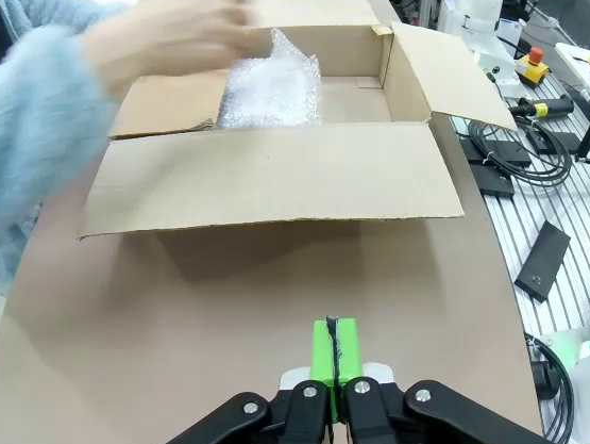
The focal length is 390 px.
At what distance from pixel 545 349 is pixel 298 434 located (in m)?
0.501

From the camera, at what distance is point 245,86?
1.581ft

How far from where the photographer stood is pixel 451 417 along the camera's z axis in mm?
84

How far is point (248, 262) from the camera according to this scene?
40.6cm

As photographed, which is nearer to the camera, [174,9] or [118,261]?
[174,9]

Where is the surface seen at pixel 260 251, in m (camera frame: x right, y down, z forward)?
(-0.037, 0.032, 0.412)

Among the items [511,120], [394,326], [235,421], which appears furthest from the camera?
[511,120]

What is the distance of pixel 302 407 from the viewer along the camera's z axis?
95 mm

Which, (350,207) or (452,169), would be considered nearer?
(350,207)

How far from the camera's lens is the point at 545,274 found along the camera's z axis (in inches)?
20.17

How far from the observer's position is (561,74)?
2359mm

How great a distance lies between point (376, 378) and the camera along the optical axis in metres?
0.112

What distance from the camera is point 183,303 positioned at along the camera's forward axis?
14.85 inches

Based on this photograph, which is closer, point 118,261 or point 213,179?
point 213,179

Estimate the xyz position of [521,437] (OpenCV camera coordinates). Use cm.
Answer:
(5.4, 5.1, 7.0)

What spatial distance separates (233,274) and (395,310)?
6.71 inches

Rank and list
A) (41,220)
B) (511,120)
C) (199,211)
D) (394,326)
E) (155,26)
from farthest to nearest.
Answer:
1. (41,220)
2. (511,120)
3. (394,326)
4. (199,211)
5. (155,26)

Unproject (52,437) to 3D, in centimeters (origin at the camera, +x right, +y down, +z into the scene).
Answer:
(-24.5, 21.1, 28.7)

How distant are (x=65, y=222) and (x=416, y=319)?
0.446 m

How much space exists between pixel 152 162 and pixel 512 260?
54.2 cm

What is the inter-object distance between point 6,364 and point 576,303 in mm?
800

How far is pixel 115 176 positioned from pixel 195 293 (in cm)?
14.4

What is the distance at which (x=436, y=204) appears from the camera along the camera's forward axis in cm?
30.6
